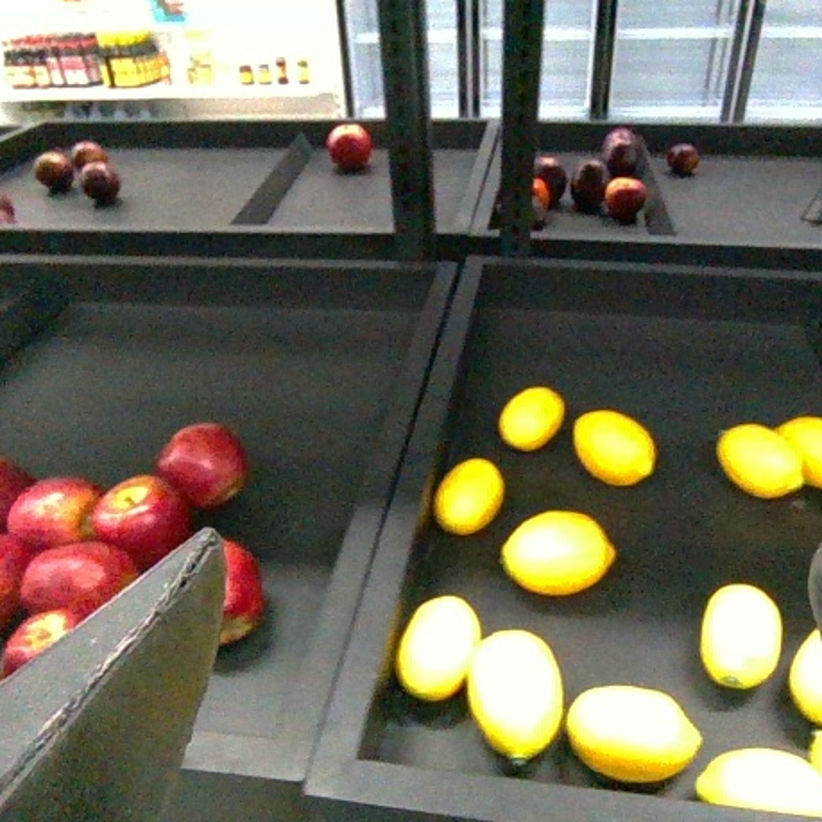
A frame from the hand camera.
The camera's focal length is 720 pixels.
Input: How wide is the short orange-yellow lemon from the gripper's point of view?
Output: ~81 millimeters.
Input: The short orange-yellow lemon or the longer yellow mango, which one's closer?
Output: The longer yellow mango.
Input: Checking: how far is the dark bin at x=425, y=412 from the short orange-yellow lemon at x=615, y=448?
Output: ~188 millimeters.
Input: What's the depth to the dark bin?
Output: ~677 millimeters.
